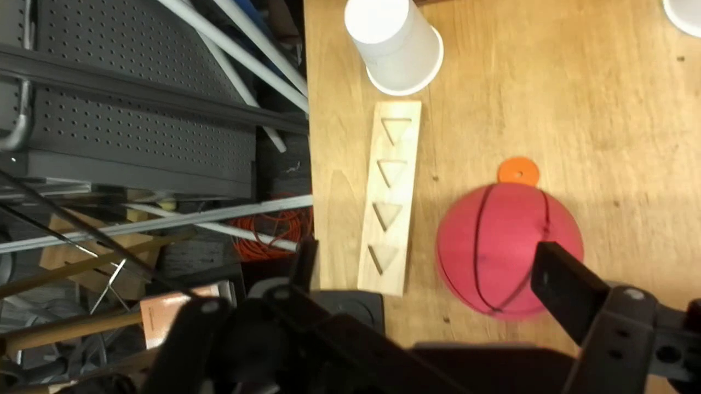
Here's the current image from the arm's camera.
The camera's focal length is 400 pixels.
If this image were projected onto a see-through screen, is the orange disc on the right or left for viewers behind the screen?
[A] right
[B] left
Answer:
[B]
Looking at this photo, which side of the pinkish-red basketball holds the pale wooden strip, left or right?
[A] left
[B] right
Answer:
[A]
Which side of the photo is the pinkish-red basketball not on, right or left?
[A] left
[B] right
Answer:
[A]
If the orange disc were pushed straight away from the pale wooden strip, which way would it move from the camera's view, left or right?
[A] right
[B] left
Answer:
[A]
